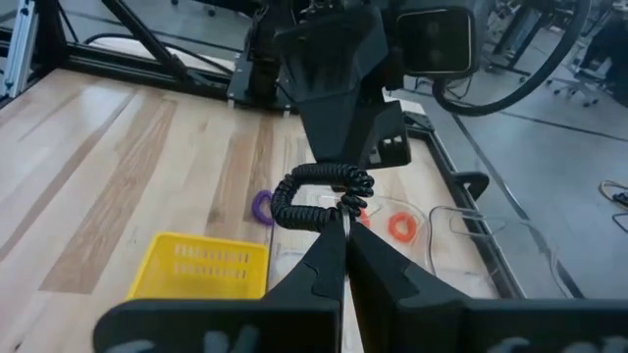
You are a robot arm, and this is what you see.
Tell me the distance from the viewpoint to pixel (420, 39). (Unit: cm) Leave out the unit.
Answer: 19.3
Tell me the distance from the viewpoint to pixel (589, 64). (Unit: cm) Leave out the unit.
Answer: 417.9
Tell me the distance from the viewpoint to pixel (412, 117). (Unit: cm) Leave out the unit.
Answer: 72.2
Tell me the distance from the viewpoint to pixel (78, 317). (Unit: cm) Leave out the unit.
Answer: 28.8
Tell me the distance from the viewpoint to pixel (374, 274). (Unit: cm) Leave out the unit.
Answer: 7.1
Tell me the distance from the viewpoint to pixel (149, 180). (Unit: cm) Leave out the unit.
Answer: 42.5
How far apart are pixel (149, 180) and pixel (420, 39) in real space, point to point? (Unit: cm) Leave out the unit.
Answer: 37.9
